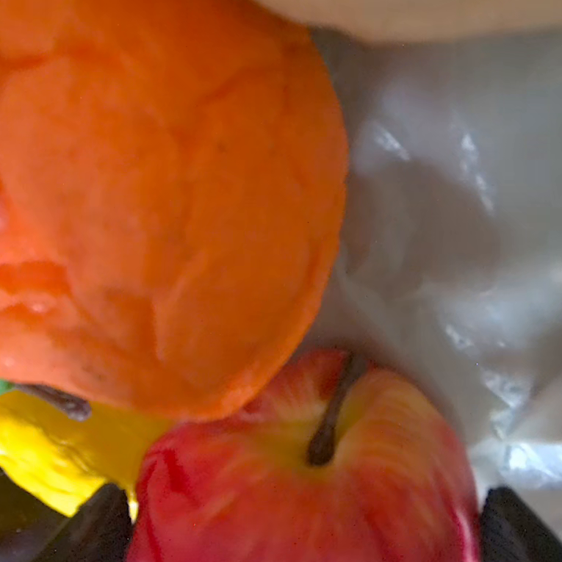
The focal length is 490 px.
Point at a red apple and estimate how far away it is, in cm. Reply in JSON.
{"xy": [302, 553], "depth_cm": 7.3}
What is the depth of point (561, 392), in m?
0.102
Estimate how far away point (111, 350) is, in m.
0.062
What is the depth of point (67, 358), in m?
0.063
